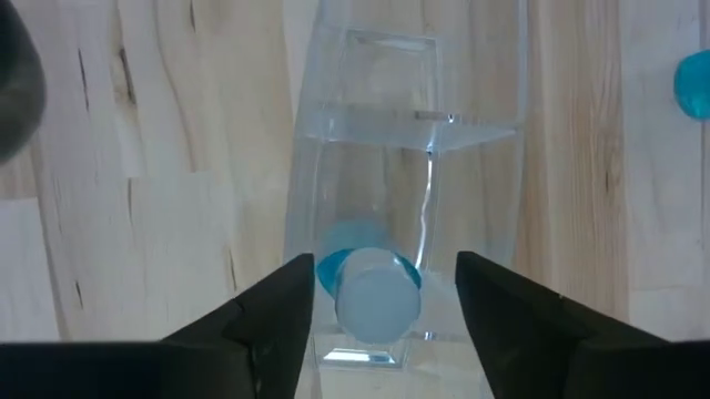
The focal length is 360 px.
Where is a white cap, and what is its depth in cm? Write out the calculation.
Location: (378, 300)
Endpoints: (337, 295), (419, 295)
Size in pixels = 419 - 337 = 82 px
Physical size ~ 2.1 cm
Distance from the camera = focal length * physical size / size in pixels = 360 * 2.1 / 82 = 9.2 cm
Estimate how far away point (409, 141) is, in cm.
18.6
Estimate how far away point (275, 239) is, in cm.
18.6
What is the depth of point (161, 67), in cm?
17.6
